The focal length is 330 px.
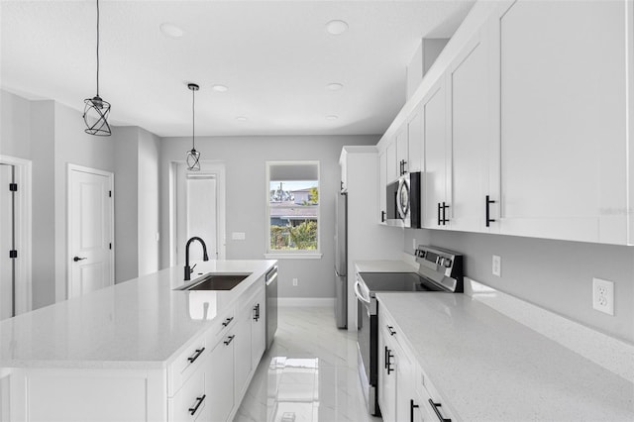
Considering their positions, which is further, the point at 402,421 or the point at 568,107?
the point at 402,421

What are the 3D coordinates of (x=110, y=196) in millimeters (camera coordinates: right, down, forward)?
(-2920, -203, 4598)

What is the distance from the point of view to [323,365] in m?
3.07

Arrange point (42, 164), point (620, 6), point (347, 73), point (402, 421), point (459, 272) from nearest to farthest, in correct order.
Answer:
point (620, 6) → point (402, 421) → point (459, 272) → point (347, 73) → point (42, 164)

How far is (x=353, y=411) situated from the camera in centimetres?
233

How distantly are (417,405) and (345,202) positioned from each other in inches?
113

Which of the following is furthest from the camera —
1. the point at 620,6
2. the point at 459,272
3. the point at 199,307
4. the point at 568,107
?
the point at 459,272

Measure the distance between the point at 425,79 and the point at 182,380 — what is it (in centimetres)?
204

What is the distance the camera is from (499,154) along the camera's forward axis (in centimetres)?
122

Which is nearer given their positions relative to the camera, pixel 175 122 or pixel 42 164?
pixel 42 164

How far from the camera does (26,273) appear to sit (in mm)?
3525

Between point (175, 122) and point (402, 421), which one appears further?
point (175, 122)

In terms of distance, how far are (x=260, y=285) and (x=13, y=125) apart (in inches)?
123

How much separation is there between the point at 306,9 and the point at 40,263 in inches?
153

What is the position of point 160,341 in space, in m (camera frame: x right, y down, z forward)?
(-0.65, 0.54, 1.35)

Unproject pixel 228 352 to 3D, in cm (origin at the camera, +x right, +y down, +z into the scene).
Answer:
(-54, 86, 198)

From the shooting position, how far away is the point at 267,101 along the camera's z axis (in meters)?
3.66

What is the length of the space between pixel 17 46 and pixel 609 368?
3951 mm

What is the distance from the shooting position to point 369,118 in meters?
4.30

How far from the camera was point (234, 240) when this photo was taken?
518 centimetres

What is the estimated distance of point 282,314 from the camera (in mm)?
4680

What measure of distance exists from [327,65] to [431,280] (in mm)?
1973

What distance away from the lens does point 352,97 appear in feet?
11.7
